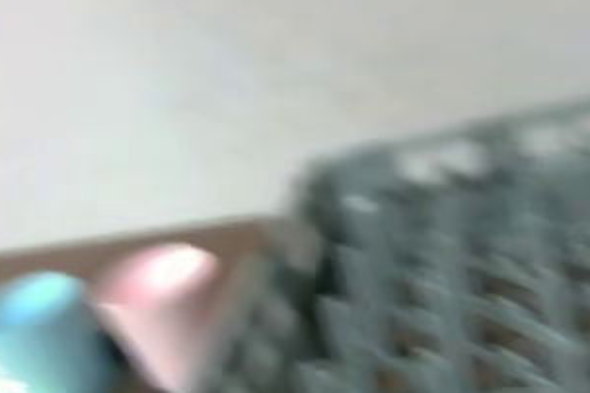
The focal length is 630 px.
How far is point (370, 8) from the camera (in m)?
0.57
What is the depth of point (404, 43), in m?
0.57
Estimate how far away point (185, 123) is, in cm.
67.4
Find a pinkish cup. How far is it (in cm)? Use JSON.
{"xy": [164, 349], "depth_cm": 41.1}
